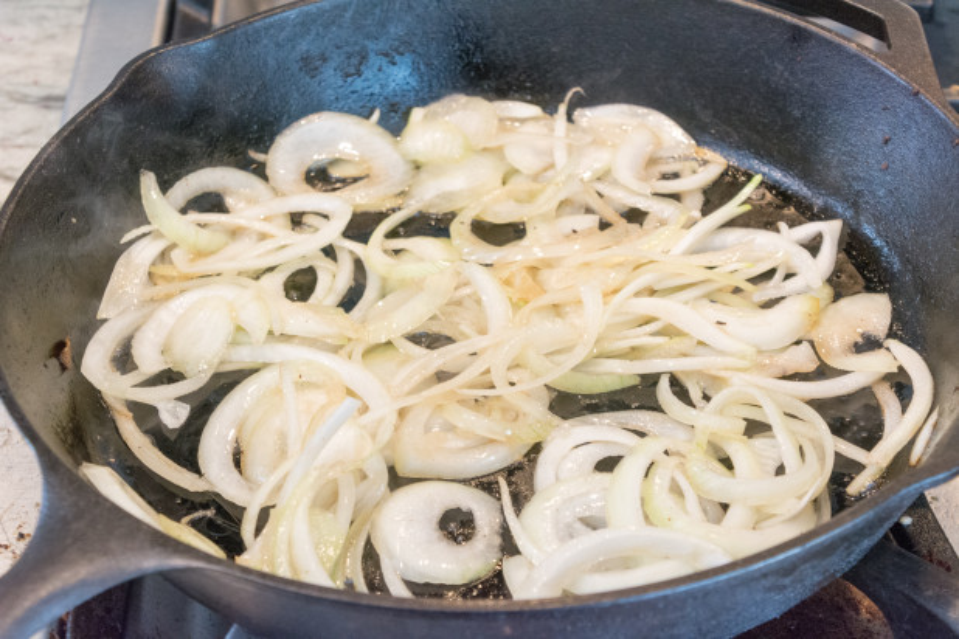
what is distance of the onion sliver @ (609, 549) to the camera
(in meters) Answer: About 0.412 m.
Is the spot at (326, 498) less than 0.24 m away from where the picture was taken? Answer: no
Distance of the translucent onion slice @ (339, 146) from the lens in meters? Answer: It's about 0.565 m away.
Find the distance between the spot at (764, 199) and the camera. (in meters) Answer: It's roughly 0.558 m from the lens.
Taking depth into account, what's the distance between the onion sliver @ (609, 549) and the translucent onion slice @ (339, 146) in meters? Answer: Somewhere around 0.225 m.
